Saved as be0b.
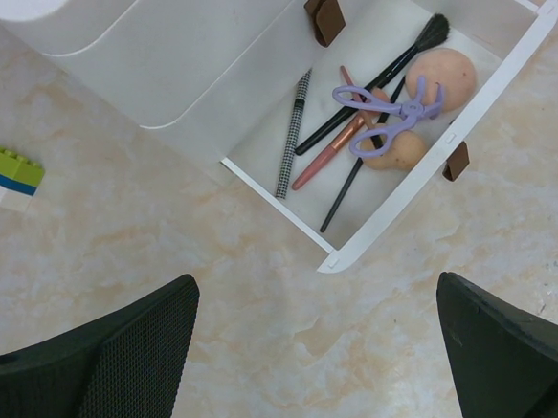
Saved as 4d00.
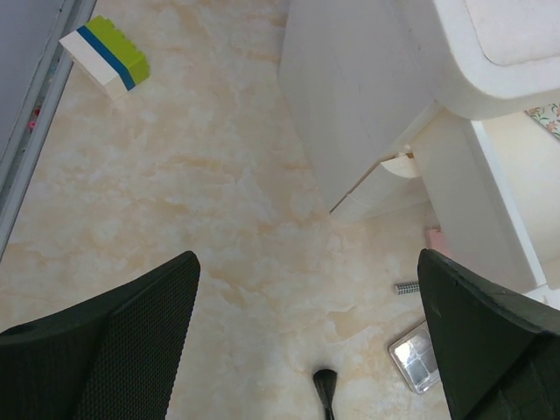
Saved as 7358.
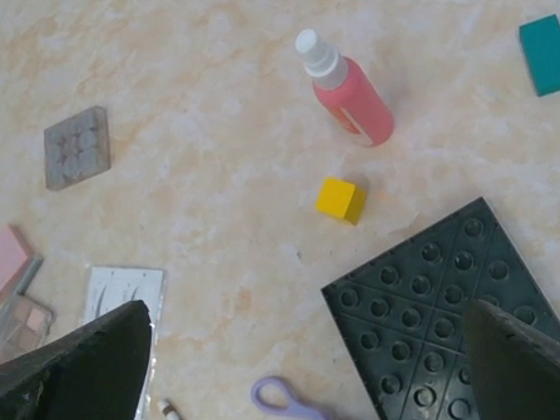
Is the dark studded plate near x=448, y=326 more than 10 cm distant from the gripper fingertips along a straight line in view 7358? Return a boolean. True
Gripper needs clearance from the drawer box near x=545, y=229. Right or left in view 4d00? Left
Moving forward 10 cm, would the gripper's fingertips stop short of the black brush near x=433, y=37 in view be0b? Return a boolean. True
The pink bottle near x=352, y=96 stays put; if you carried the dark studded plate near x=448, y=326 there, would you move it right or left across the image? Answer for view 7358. Left
